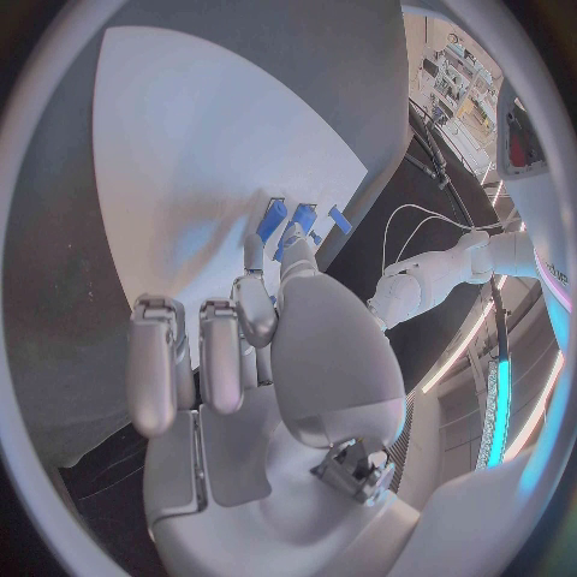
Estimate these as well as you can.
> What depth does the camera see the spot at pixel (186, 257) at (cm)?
around 11.3 cm
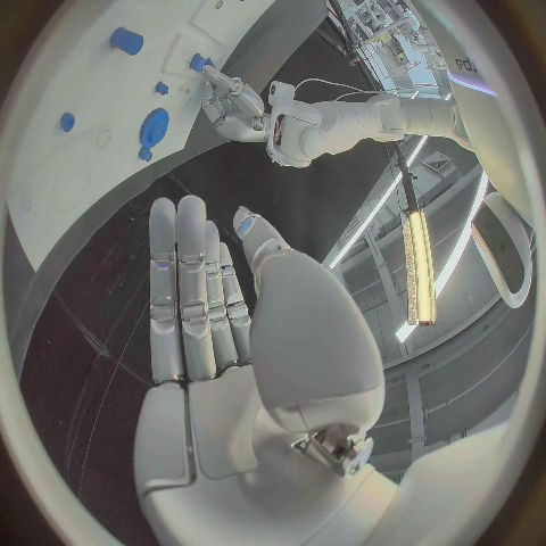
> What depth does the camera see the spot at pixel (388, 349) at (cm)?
around 157.9 cm
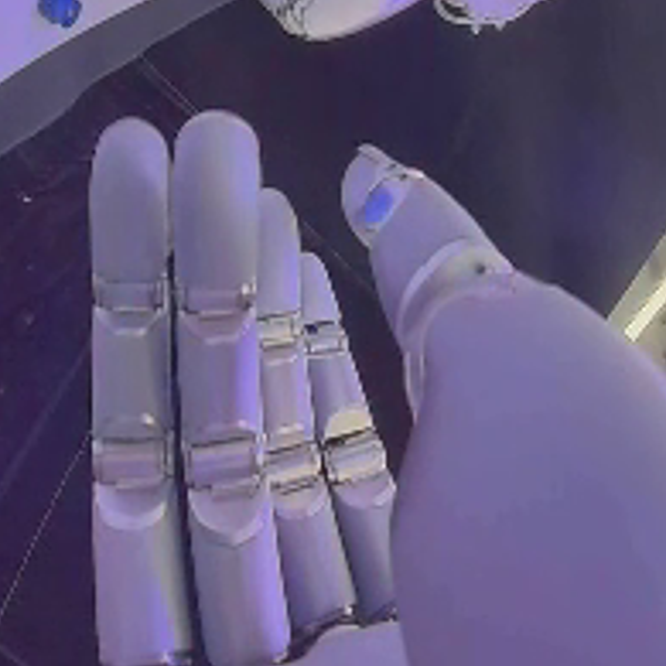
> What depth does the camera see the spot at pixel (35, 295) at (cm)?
around 75.5 cm
